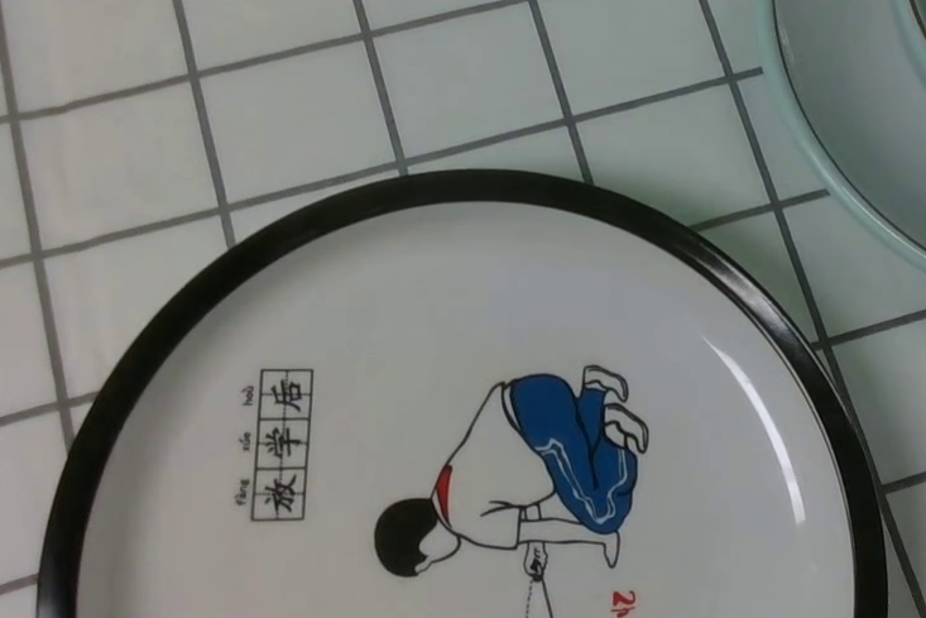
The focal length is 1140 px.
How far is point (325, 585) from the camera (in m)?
0.269
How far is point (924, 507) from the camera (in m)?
0.289
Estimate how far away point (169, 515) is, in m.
0.269
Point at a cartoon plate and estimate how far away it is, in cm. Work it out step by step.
Position in the image: (389, 307)
Edge pixels: (86, 420), (848, 420)
Apparent size = 848 − 86 = 762 px
Actual size ≈ 17.6 cm
Distance = focal length × actual size / apparent size = 1140 × 17.6 / 762 = 26.3 cm
